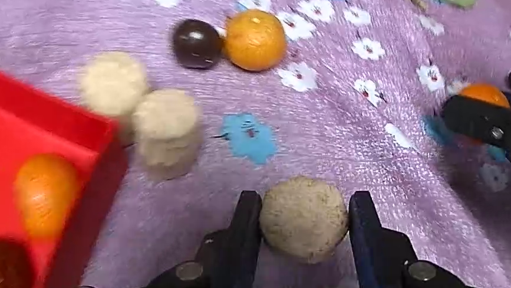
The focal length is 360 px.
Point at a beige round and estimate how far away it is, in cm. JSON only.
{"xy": [303, 228], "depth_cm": 11.3}
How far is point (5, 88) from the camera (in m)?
0.119
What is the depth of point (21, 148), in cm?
13.0
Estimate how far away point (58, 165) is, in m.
0.107
